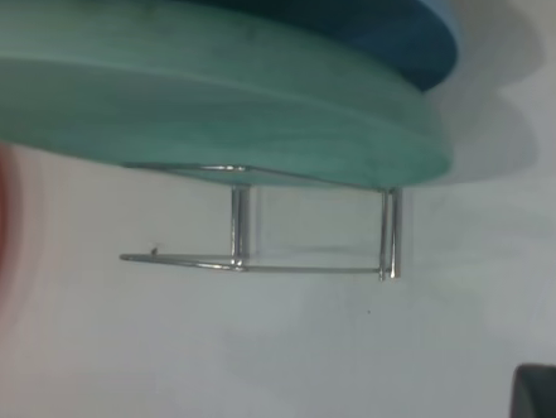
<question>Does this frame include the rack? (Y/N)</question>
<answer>Y.</answer>
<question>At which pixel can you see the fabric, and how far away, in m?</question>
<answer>I can't tell, because I don't see any fabric.</answer>
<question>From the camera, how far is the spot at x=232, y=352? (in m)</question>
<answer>0.398 m.</answer>
